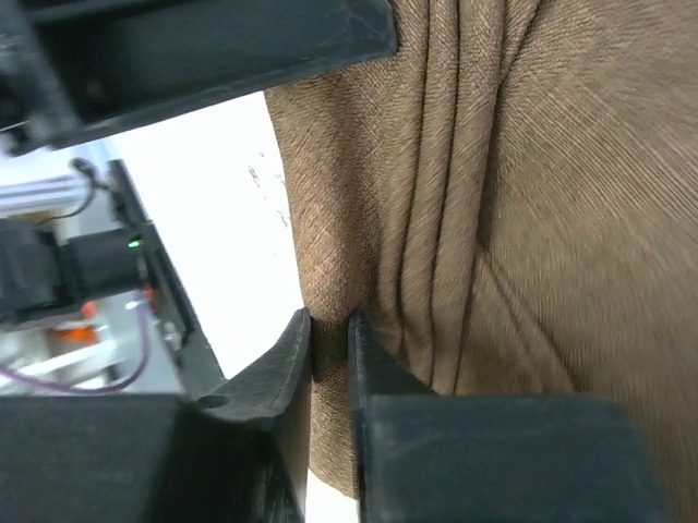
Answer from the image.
### Depth of point (217,276) from the viewer in cm? Answer in a sentence.
From where the picture was taken, point (217,276) is about 30.2 centimetres away.

### depth of point (483,298)
[cm] Answer in a sentence.
Point (483,298) is at a depth of 13.1 centimetres.

### How much distance separates the camera from point (29,235) in cm? Answer in a sentence.
The z-distance from the camera to point (29,235) is 34.6 centimetres.

